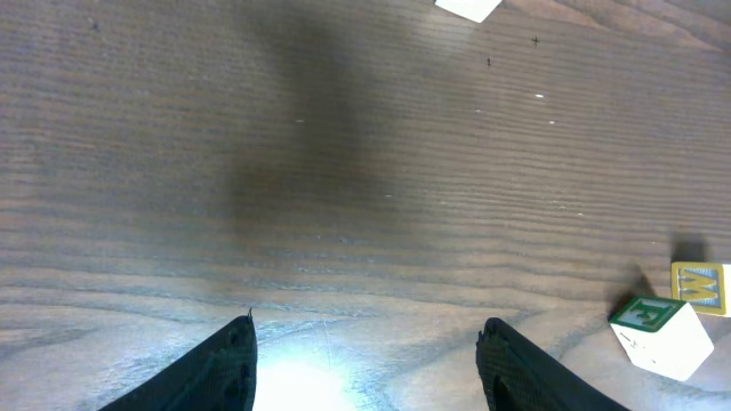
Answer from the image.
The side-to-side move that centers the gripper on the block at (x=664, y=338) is 156mm right.
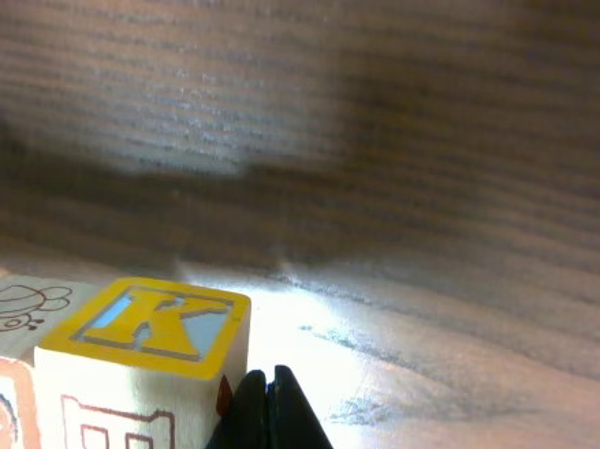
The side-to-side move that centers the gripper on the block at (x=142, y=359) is 19mm left.
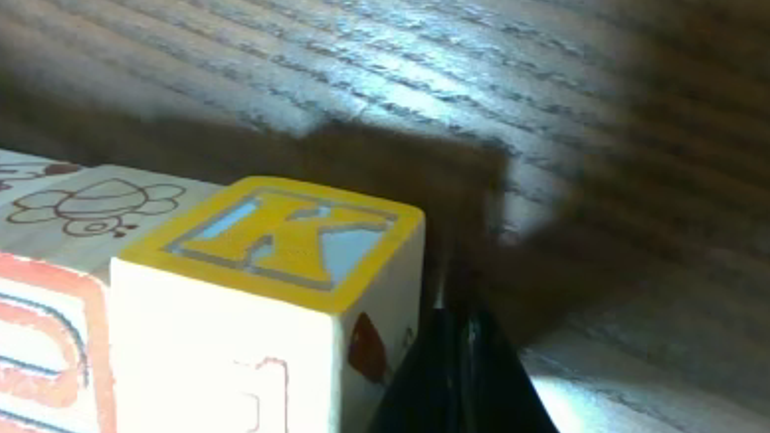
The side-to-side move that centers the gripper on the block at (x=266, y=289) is 21mm left.
